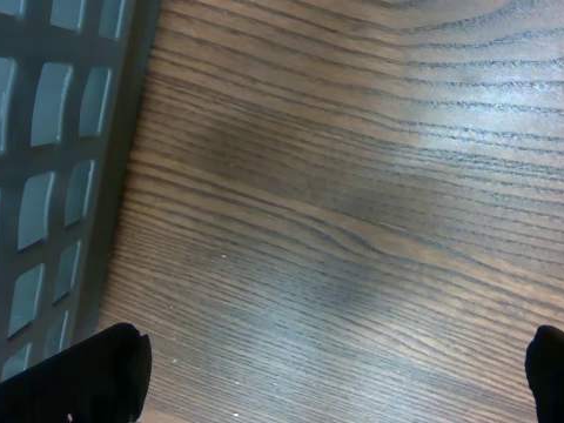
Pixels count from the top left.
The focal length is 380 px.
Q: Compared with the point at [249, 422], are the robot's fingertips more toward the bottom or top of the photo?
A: Top
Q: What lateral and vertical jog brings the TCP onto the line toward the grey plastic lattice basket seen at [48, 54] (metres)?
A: Left by 0.077 metres / up by 0.065 metres
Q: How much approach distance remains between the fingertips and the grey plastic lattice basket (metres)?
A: 0.044 metres
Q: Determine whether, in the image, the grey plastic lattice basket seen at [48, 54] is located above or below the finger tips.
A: Above
